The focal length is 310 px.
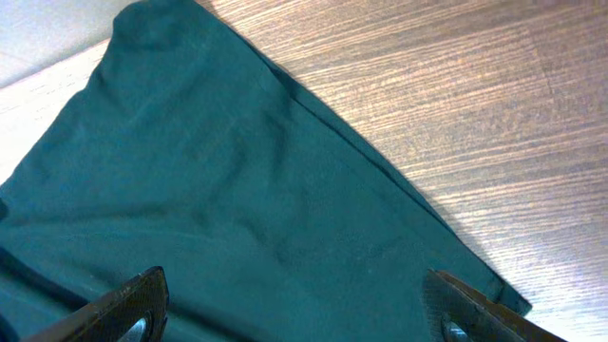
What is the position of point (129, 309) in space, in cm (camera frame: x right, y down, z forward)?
(-4.1, 3.3, 7.3)

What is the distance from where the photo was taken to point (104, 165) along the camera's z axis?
32.3cm

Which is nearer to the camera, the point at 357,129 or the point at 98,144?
the point at 357,129

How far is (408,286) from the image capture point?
236mm

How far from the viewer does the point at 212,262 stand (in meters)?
0.28

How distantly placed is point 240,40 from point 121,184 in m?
0.19

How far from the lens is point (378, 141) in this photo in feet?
0.83

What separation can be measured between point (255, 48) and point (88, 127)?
0.666 feet

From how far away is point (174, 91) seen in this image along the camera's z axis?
0.31m

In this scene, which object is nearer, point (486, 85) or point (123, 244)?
point (486, 85)

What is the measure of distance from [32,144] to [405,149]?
408 millimetres

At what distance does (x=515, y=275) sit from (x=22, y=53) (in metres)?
0.51

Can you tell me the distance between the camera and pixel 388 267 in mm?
242

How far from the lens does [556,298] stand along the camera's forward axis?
0.21m

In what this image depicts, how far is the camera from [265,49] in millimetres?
289

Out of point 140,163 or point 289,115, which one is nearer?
point 289,115

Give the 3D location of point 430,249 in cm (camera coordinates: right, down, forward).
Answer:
(10.0, 6.1, 23.6)

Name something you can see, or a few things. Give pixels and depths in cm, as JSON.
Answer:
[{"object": "cloth", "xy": [238, 200], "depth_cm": 28.0}]
